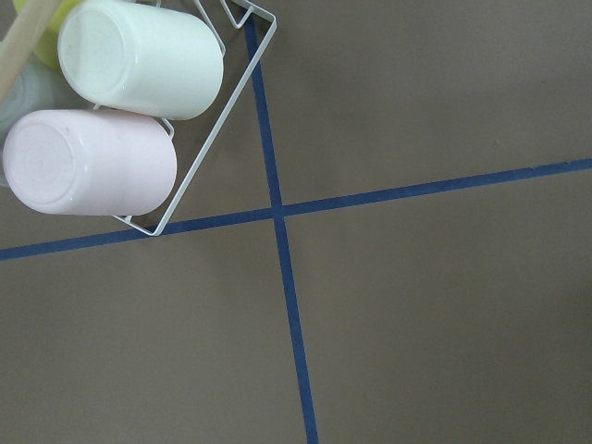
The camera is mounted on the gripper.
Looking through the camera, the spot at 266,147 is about 39.6 centimetres away.
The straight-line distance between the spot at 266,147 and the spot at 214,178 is 5.6 centimetres.
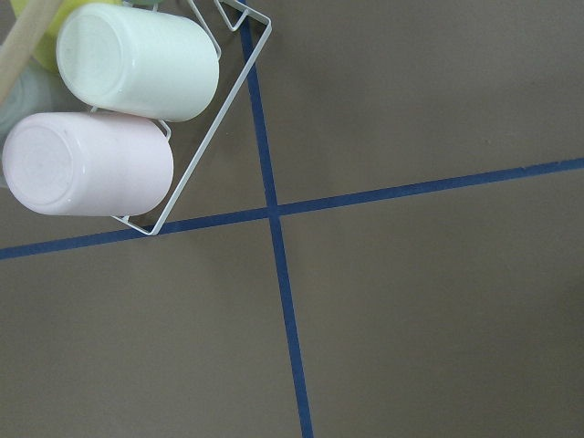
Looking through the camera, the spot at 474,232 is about 39.0 centimetres away.
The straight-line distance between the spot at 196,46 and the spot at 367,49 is 18.0 centimetres.
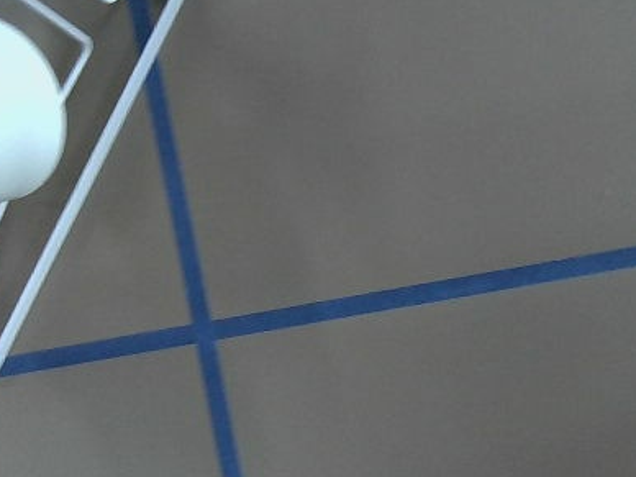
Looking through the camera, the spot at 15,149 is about 28.4 centimetres away.
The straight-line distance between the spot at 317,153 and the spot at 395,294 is 8.0 centimetres.
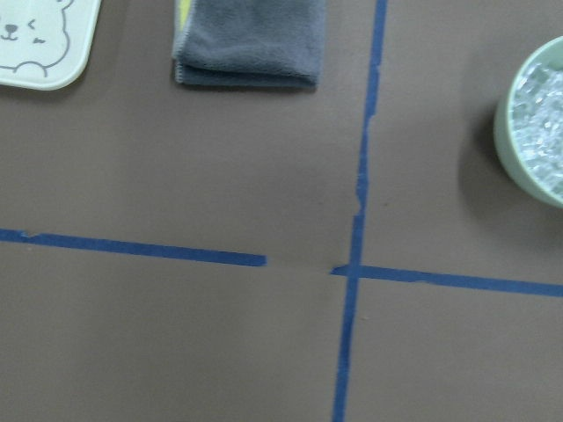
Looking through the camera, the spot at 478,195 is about 34.4 centimetres away.
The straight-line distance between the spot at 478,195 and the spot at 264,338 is 21.4 centimetres.
